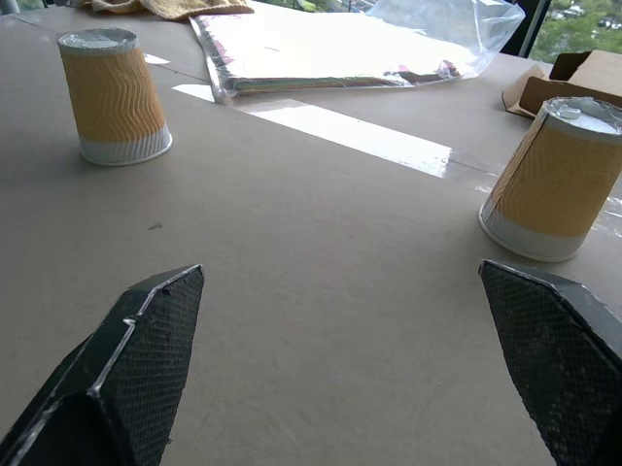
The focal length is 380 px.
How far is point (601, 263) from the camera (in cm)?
23.6
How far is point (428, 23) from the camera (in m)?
0.57
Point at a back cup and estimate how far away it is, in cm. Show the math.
Position in the image: (556, 180)
Edges: (515, 254), (604, 102)
Apparent size = sqrt((604 - 515)^2 + (254 - 102)^2) = 176 px
Physical size ≈ 10.2 cm
Distance from the camera = focal length * physical size / apparent size = 380 * 10.2 / 176 = 22.0 cm
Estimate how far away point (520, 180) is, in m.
0.23
